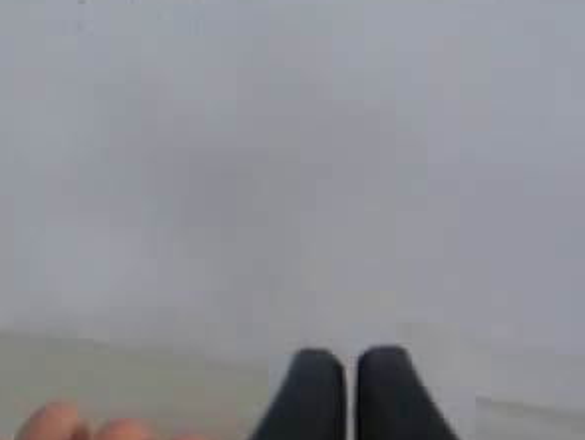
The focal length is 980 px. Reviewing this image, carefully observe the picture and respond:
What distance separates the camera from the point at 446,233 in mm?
674

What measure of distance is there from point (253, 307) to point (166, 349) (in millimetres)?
90

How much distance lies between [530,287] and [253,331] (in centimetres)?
21.8

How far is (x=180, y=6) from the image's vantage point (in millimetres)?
682

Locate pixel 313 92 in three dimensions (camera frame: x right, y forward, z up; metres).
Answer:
(0.014, 0.670, 0.088)

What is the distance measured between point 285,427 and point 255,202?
62.3 cm

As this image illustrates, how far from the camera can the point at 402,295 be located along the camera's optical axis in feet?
2.313

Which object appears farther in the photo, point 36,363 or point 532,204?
point 36,363

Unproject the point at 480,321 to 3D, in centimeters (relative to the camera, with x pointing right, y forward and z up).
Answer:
(13.3, 69.1, -7.2)

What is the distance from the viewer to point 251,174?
71.1 centimetres

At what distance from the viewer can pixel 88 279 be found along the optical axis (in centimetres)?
80.0

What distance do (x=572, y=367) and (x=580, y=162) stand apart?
15.1 centimetres

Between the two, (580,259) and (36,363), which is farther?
(36,363)

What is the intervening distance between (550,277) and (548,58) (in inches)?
5.98

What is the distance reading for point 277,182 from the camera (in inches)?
27.78

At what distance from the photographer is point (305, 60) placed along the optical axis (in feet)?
2.175

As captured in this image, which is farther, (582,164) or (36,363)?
(36,363)

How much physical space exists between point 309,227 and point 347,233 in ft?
0.095

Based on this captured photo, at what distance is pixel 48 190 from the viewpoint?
781 mm

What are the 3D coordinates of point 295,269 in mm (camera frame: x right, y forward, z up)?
(2, 728, -36)

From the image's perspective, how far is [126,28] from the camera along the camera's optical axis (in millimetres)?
703
